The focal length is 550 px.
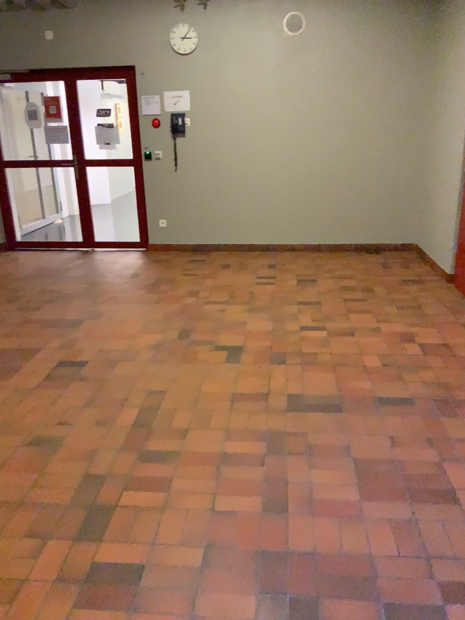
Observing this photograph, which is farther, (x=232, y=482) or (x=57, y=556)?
(x=232, y=482)

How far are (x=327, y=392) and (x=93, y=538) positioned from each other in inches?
62.6

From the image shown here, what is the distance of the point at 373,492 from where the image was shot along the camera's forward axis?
2.32 meters

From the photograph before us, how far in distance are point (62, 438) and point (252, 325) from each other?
186cm

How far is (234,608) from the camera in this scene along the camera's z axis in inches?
70.5

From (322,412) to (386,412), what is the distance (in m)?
0.34

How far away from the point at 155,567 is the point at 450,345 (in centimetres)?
264

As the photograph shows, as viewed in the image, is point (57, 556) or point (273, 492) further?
point (273, 492)

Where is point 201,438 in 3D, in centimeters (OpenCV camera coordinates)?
(-16, 65, 275)

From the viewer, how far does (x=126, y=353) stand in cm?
376

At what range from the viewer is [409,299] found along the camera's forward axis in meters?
4.72

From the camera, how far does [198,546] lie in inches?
80.6

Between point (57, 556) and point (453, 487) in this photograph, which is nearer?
point (57, 556)

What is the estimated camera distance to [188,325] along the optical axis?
14.0 feet

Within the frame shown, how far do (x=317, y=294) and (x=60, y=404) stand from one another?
8.55 feet

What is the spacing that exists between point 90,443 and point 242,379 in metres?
1.03

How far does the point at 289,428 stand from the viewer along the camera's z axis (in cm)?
283

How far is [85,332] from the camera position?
164 inches

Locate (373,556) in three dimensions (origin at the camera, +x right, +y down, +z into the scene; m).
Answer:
(0.51, 0.89, 1.98)

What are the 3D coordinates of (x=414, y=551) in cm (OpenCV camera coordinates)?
(67, 89, 200)

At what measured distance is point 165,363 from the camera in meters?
3.59
